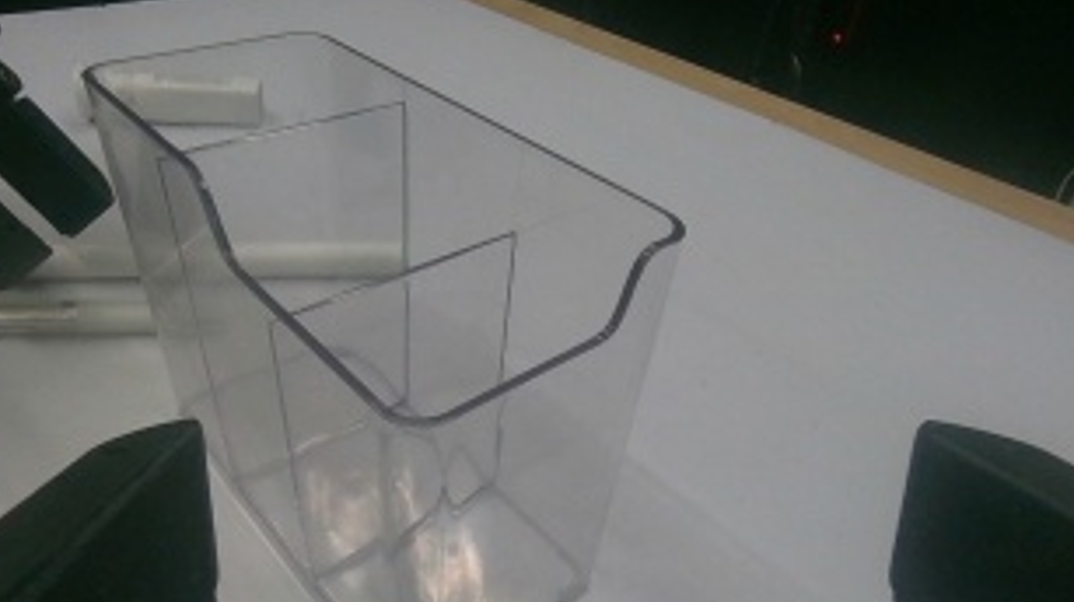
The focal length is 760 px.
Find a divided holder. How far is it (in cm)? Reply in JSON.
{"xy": [404, 274], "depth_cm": 15.0}
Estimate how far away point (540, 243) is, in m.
0.161
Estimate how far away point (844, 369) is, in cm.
27.2
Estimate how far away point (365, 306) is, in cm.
14.8
